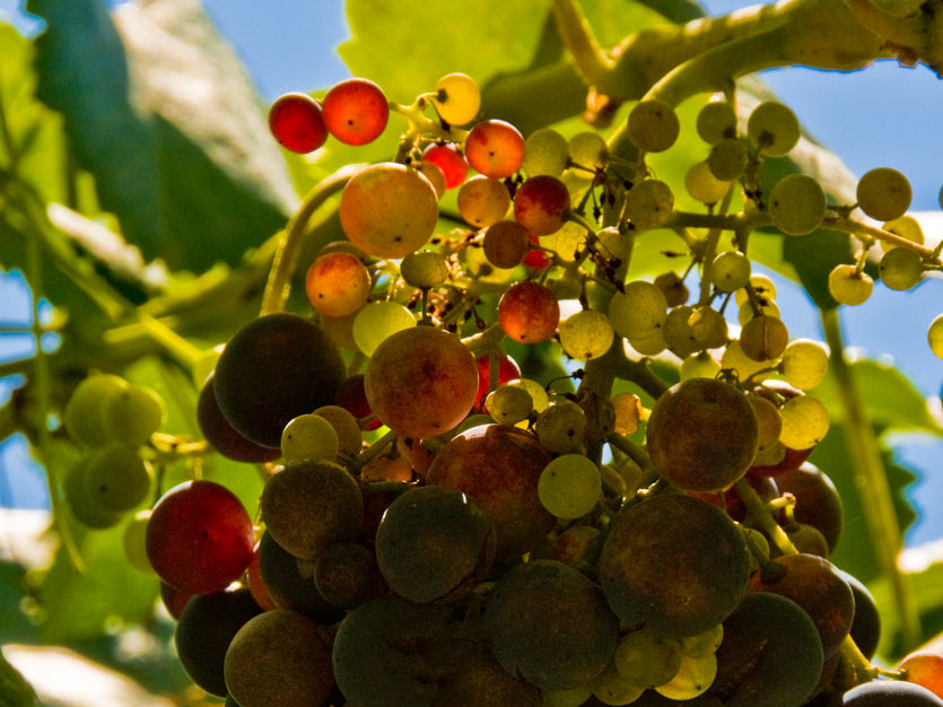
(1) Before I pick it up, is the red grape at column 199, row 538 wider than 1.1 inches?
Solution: no
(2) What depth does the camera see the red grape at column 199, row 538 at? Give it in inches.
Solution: Somewhere near 11 inches.
